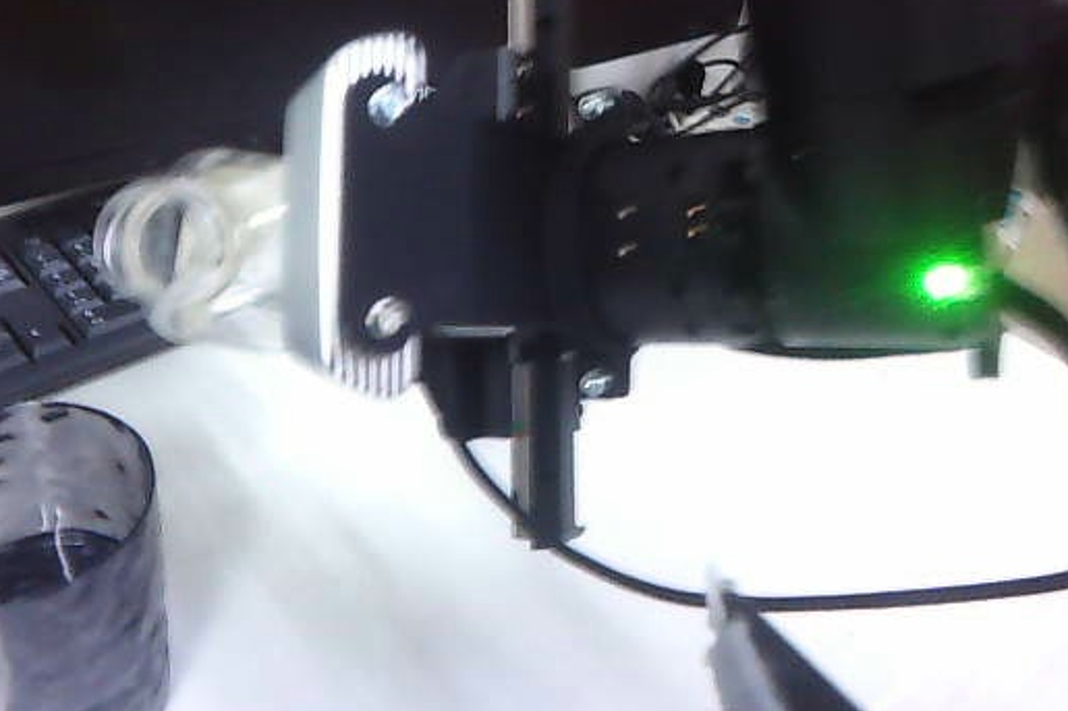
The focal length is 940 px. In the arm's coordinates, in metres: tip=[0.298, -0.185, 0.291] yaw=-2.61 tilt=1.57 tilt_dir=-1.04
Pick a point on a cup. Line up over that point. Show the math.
Cup: pixel (15, 525)
Spot straight below the gripper: below the picture
Error right in the picture ≈ -0.124 m
Error up in the picture ≈ 0.164 m
Picture right, in the arm's axes = (cos(yaw), sin(yaw)) = (cos(-2.61), sin(-2.61)) = (-0.862, -0.507)
Picture up, in the arm's axes = (-sin(yaw), cos(yaw)) = (0.507, -0.862)
Move = error right * picture right + error up * picture up = -0.124 * (-0.862, -0.507) + 0.164 * (0.507, -0.862) = (0.190, -0.078) m
Target = tip + move = (0.298, -0.185) + (0.190, -0.078) = (0.488, -0.263) m
Length of the move = sqrt(0.190^2 + (-0.078)^2) = 0.205 m
Lined up before moving (within 0.02 m)? 0.205 >= 0.02, so no
